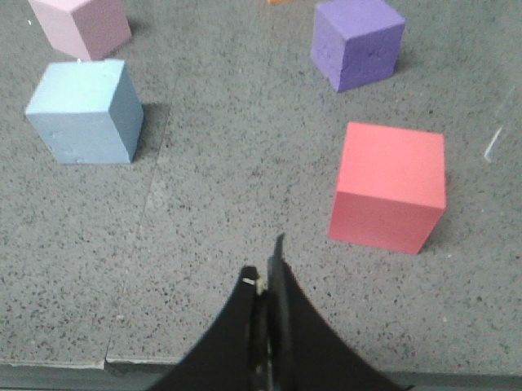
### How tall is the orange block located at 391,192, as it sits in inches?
2.3 in.

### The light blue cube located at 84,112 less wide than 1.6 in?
No.

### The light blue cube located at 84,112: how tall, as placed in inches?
2.3 in.

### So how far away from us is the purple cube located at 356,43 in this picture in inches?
13.4 in.

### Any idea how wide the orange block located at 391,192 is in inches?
2.4 in.

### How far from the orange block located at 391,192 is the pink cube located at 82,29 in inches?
12.9 in.

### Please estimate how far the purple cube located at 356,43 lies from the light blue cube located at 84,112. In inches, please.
8.8 in.

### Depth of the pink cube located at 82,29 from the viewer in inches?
15.3 in.

